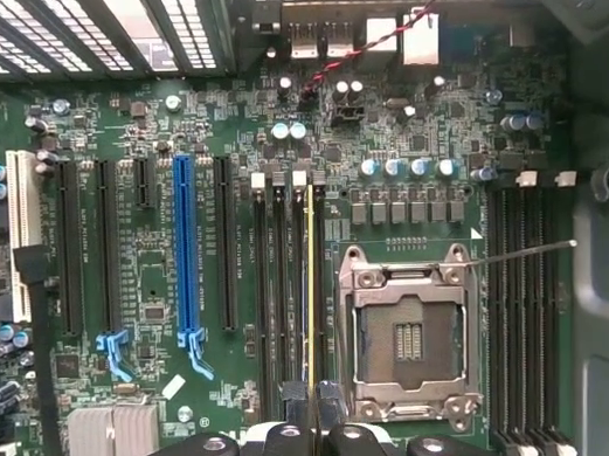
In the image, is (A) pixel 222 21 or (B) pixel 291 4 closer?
(A) pixel 222 21

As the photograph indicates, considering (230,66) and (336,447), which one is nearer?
(336,447)

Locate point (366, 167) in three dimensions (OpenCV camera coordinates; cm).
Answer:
(3.2, -3.1, 23.9)

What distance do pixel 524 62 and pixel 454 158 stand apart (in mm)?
65

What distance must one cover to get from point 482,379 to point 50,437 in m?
0.234

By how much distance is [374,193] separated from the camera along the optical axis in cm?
24.7

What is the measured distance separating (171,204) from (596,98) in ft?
0.732

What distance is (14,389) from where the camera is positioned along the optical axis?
231mm

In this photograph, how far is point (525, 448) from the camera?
9.33 inches

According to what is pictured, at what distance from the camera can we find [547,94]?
25.6cm

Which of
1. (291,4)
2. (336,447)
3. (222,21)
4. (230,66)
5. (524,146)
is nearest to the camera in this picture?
(336,447)

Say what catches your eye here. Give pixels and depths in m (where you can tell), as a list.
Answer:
- ram (310, 285)
- CPU socket (410, 338): 0.246 m

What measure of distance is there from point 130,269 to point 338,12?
0.164 meters

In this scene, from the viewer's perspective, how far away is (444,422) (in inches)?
9.82

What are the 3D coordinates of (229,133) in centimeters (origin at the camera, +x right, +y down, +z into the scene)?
(-4.0, -4.9, 24.3)

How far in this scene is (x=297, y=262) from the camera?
0.242m

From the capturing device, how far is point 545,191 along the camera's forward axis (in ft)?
0.823

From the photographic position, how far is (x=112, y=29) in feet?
0.602
